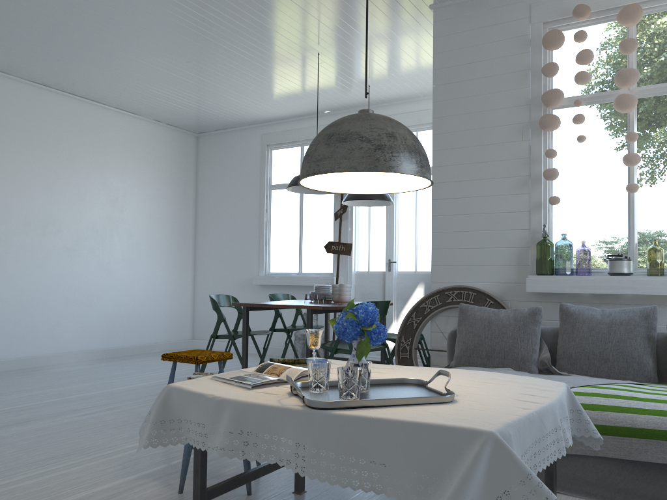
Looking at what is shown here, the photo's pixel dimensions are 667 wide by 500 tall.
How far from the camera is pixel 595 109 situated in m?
4.59

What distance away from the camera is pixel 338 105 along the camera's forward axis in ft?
27.1

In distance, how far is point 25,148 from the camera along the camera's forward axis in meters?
7.38

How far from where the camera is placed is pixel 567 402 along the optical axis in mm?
2628

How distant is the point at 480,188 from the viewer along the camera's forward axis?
4.98 metres

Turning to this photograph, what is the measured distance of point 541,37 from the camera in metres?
4.75

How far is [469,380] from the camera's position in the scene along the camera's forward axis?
2.61 metres

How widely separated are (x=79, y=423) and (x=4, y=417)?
2.31 feet

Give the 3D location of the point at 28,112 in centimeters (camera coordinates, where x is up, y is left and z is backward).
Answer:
(190, 392, -741)

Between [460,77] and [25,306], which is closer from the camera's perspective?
[460,77]

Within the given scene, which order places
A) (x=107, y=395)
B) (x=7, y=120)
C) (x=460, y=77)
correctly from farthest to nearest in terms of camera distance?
1. (x=7, y=120)
2. (x=107, y=395)
3. (x=460, y=77)

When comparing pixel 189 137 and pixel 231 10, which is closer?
pixel 231 10

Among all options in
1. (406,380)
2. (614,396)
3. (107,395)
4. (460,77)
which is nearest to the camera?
(406,380)

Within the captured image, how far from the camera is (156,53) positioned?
6456mm

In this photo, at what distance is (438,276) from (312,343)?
258cm

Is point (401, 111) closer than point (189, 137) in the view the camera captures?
Yes

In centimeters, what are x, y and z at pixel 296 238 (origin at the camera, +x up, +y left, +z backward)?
(34, 58, -890)

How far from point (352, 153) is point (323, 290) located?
4.11 metres

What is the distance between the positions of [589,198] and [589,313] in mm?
1032

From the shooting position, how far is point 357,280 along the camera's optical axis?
8.29 m

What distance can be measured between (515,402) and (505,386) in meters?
0.32

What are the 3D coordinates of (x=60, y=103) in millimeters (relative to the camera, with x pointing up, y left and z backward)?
(2117, 3682, -7802)

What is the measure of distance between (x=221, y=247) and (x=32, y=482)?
653 centimetres
